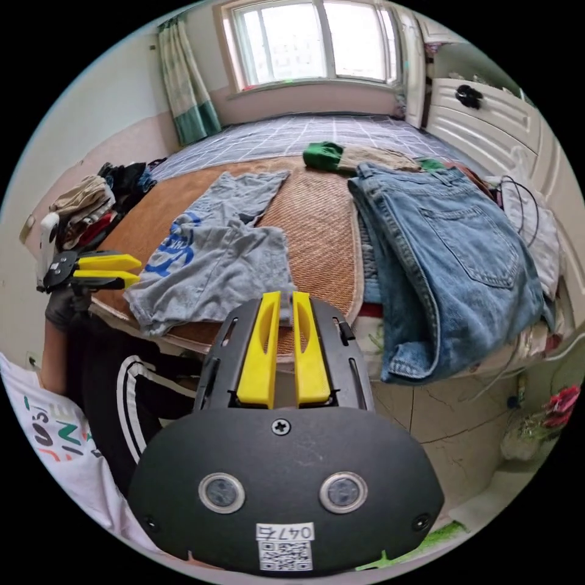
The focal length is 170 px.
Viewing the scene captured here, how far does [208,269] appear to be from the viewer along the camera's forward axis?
0.297 metres

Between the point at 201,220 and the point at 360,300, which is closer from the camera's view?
the point at 360,300

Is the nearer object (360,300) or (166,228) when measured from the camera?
(360,300)

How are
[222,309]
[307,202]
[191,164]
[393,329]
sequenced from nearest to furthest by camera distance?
[393,329], [222,309], [307,202], [191,164]

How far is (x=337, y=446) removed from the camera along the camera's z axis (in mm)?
39

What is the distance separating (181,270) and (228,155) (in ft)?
2.722

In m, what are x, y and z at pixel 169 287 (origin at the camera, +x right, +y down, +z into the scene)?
(-0.236, -0.019, 0.277)

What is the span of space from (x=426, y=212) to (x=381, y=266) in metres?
0.130

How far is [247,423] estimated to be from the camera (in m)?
0.045

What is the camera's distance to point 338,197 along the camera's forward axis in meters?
0.374

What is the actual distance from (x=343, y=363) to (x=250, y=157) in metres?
0.890

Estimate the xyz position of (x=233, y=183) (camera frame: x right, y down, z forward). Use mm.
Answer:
(-201, -380, 479)

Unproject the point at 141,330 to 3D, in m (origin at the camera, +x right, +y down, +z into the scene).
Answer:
(-0.306, 0.067, 0.260)

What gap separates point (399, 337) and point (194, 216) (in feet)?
1.702

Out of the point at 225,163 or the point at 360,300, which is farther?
the point at 225,163

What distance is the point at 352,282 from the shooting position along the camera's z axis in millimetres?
254

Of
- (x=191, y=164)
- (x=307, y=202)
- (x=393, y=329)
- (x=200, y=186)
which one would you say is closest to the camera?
(x=393, y=329)

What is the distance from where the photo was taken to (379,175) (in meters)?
0.263

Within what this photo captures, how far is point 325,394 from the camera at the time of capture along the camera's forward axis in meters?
0.060

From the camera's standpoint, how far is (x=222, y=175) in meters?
0.509

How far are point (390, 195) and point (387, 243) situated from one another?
3.42 inches

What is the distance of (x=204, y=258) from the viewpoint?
0.986 ft

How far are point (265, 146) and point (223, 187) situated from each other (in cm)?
50.5
